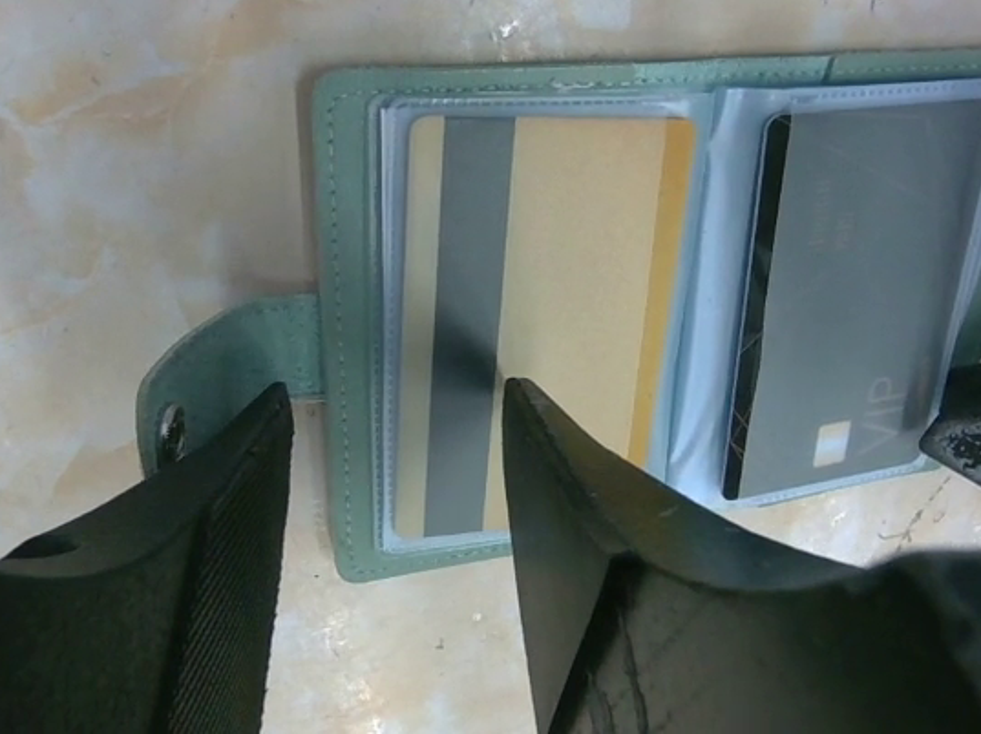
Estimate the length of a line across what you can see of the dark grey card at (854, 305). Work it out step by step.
Actual size ≈ 8.5 cm
Edges: (828, 481), (884, 109)
Apparent size = √((884 - 828)² + (481 - 109)²) = 376 px
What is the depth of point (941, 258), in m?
0.17
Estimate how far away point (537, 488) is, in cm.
11.1
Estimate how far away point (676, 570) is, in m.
0.06
